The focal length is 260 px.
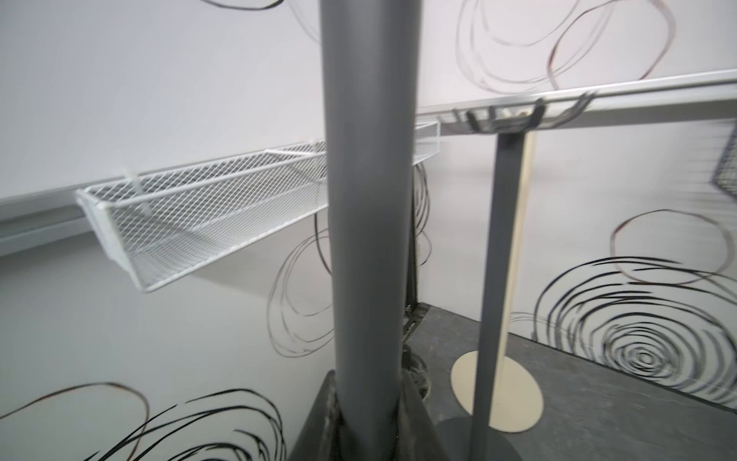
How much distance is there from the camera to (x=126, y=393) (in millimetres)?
239

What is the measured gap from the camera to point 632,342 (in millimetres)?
448

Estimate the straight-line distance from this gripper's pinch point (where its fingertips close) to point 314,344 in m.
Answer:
0.37

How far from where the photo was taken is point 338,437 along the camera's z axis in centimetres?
7.8

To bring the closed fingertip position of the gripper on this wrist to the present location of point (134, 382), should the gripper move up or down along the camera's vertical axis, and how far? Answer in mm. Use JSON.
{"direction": "down", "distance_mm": 81}

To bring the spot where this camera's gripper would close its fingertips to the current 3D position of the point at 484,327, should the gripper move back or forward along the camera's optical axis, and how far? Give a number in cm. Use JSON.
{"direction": "forward", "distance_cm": 14.9}

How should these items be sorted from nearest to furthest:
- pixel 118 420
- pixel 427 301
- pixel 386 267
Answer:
pixel 386 267, pixel 118 420, pixel 427 301

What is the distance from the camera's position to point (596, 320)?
1.541ft

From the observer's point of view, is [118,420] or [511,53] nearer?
[118,420]

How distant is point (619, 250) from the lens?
1.381ft

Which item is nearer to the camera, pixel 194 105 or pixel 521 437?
pixel 194 105

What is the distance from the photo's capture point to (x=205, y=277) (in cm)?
27.9

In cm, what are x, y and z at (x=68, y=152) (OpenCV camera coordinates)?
(-21.7, -5.6, 18.8)

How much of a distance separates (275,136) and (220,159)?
74mm

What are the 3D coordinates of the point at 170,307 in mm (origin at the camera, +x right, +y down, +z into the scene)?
(-195, 69, 257)

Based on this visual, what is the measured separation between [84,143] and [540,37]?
21.57 inches

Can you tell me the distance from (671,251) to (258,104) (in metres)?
0.61

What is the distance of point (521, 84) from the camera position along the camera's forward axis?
16.23 inches

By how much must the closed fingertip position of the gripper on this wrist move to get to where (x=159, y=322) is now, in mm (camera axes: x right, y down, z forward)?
(-202, 31, 156)

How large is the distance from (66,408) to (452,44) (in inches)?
25.17

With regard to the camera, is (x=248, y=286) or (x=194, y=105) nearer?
(x=194, y=105)

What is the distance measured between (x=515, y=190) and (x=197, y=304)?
321 mm

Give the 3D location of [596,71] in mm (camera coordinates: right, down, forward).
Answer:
(324, -213, 360)

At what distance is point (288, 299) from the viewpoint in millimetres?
376

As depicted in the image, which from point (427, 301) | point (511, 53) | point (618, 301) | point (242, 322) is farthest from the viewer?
point (427, 301)

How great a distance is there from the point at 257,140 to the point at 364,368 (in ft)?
0.98

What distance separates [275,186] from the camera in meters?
0.29
